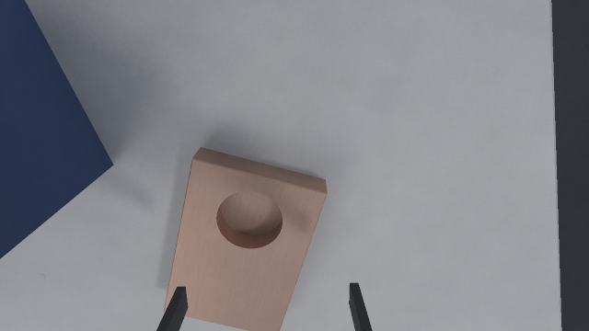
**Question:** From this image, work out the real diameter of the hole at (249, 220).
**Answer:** 30 millimetres.

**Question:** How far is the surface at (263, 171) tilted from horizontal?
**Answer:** 90°.

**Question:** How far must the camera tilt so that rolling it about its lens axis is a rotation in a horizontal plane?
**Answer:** 22°.

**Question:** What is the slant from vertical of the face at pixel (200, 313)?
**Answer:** 90°.

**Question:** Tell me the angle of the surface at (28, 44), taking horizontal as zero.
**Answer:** 90°.

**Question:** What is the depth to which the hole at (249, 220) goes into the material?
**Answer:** 11 millimetres.

